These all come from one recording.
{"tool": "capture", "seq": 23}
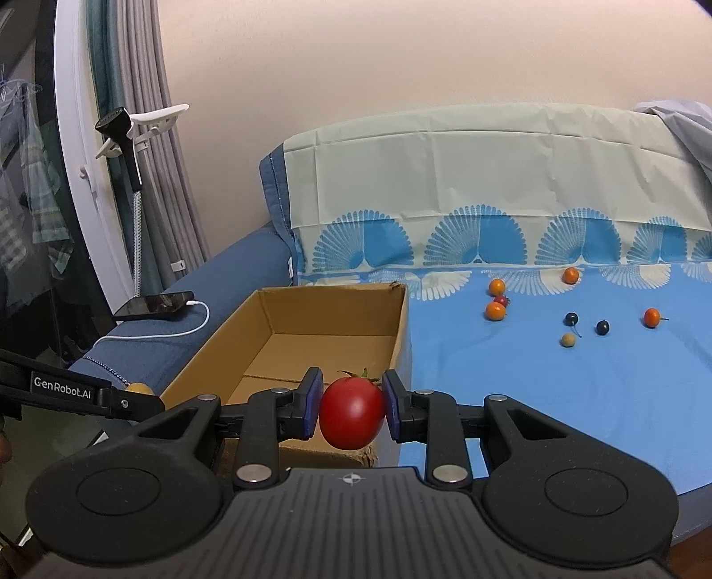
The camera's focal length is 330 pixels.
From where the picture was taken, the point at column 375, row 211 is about 83.0 centimetres away.
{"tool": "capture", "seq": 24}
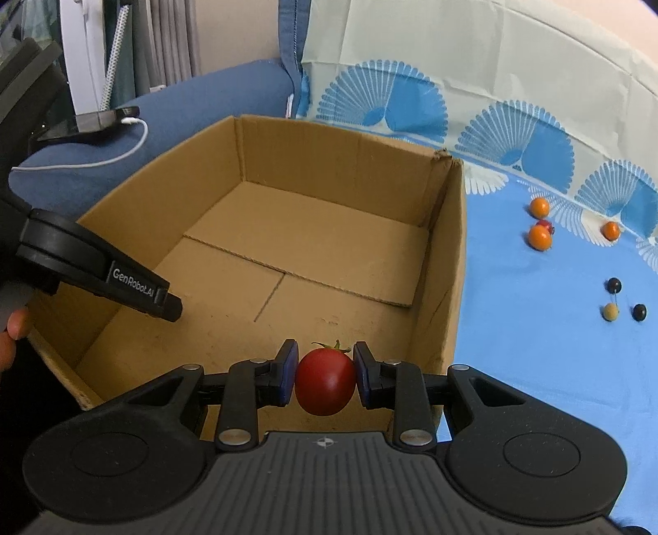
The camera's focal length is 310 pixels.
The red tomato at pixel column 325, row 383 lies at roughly 11.7 centimetres from the camera.
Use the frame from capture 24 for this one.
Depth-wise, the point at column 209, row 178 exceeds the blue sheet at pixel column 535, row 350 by 7.2 centimetres.
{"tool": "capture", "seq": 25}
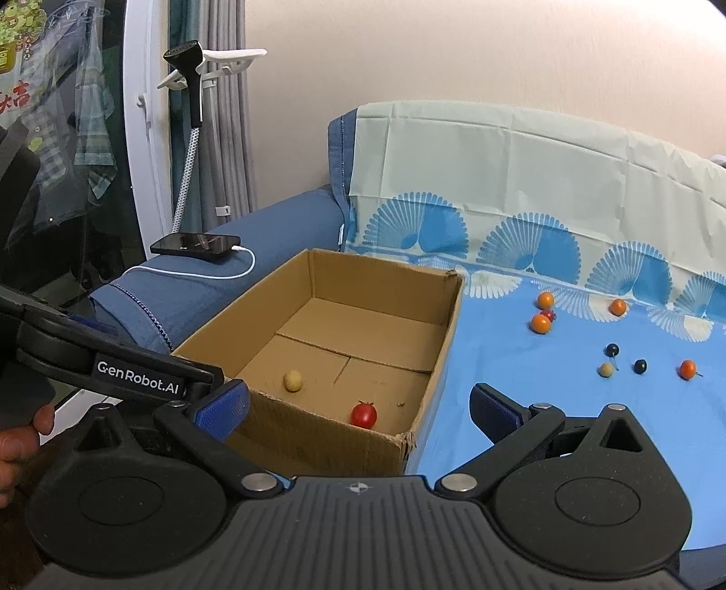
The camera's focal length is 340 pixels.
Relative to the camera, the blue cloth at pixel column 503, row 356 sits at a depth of 54.1 centimetres.
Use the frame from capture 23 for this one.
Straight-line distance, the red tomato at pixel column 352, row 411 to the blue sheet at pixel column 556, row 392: 44.0 centimetres.
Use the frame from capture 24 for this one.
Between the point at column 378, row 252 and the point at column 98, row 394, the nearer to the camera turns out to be the point at column 98, row 394.
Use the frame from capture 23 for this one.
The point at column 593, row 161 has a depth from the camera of 64.4 centimetres.
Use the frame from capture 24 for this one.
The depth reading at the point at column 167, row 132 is 31.4 centimetres.
